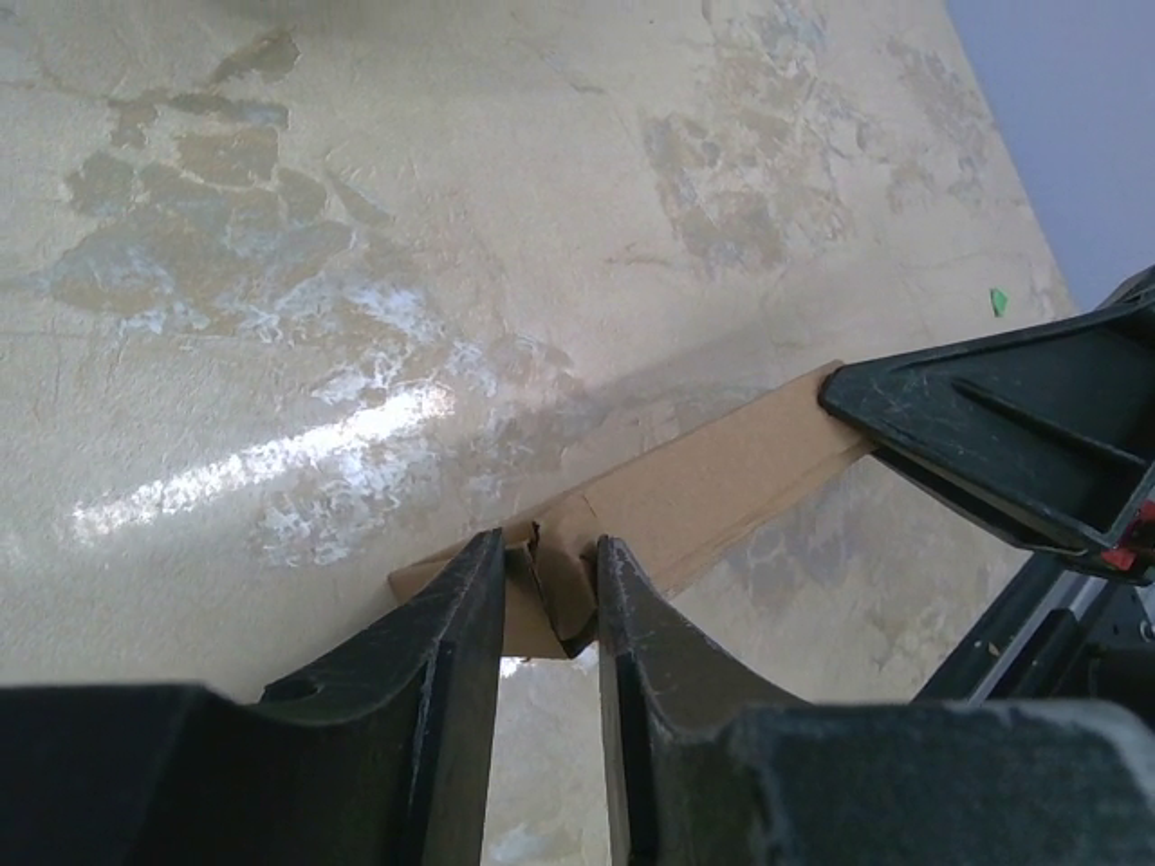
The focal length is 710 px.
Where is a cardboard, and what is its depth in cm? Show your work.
Position in the image: (695, 495)
Opposite edges: (642, 456), (702, 570)
Size in the image = √((702 − 642)² + (570 − 456)²) = 129 px
Physical size ≈ 3.0 cm
Distance from the camera = focal length × physical size ÷ size in the image = 710 × 3.0 ÷ 129 = 16.5 cm
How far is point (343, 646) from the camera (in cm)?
8.8
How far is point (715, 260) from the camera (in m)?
0.319
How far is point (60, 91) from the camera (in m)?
0.187
